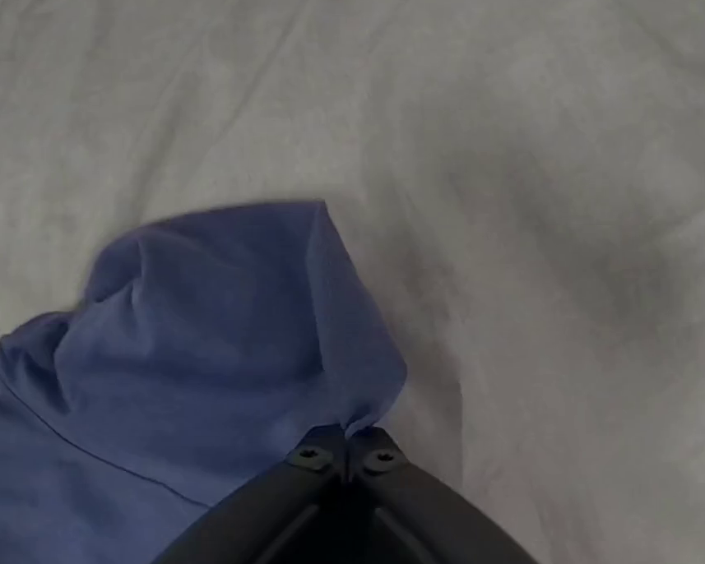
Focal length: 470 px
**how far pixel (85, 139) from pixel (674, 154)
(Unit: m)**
Roughly 0.316 meters

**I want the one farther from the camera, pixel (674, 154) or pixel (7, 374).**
Pixel (7, 374)

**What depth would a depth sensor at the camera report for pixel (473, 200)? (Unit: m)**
Roughly 0.172 meters

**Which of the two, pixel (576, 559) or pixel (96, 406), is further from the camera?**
Pixel (96, 406)

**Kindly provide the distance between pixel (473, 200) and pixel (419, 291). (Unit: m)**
Roughly 0.041 meters

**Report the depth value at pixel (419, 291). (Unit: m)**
Roughly 0.165 meters

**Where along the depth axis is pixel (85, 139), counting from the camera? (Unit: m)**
Roughly 0.252 meters

